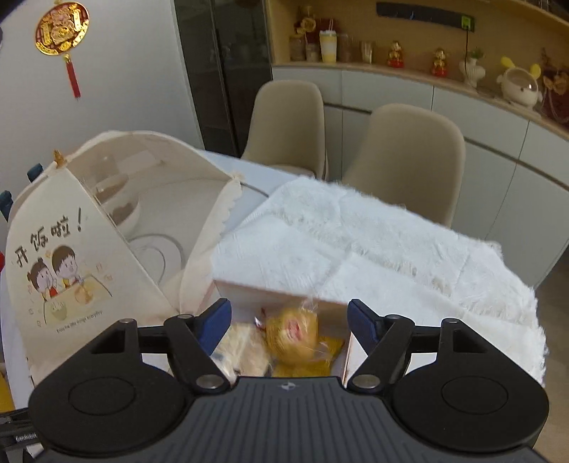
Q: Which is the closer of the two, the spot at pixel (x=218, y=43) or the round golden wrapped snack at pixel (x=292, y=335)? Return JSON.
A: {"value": "round golden wrapped snack at pixel (x=292, y=335)"}
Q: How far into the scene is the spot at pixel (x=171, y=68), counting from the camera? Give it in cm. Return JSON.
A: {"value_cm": 151.4}
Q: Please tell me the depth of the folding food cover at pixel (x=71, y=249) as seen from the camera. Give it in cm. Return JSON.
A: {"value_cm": 31.3}
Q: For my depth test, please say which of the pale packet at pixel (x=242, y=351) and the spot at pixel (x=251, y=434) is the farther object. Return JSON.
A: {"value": "pale packet at pixel (x=242, y=351)"}
